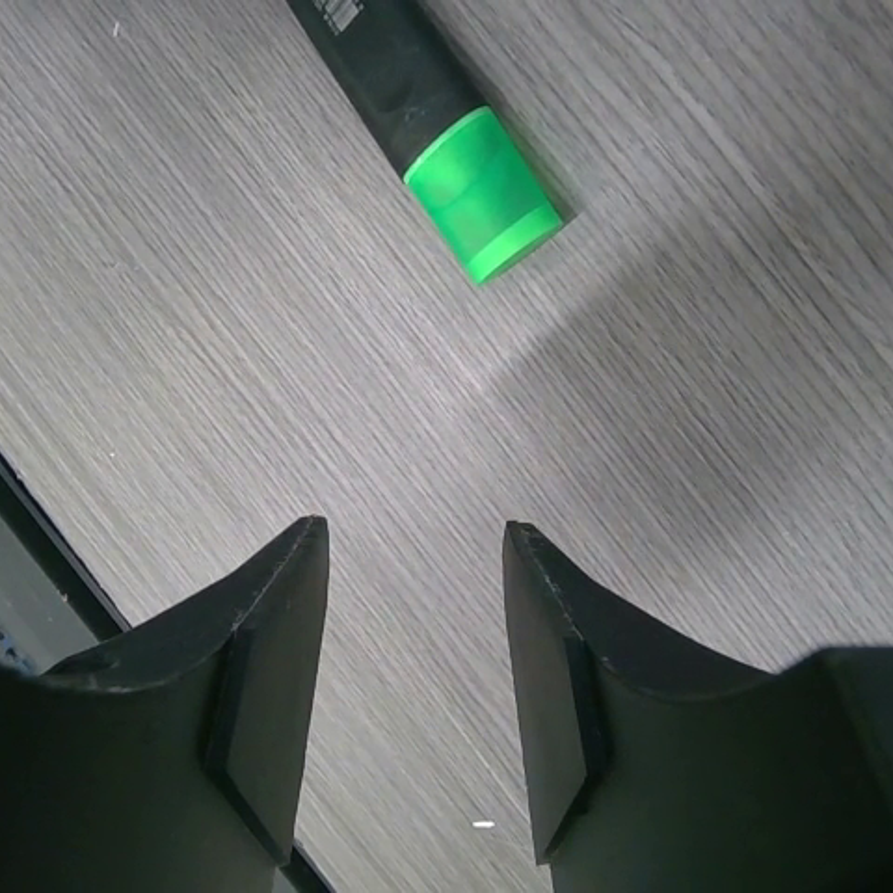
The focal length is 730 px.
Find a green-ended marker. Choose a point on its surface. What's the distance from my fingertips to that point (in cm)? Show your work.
Where the fingertips would meet: pixel (413, 533), depth ~ 14.9 cm
Green-ended marker: pixel (384, 51), depth ~ 16.8 cm
Forward = object depth - fingertip depth = 16.8 - 14.9 = 1.9 cm
Right of the fingertips ~ -0.7 cm
Down from the fingertips ~ -11.0 cm
Total distance = sqrt(forward**2 + right**2 + down**2) = sqrt(1.9**2 + (-0.7)**2 + (-11.0)**2) = 11.2 cm
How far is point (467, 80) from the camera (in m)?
0.17
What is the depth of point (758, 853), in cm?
4.4
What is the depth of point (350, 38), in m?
0.17
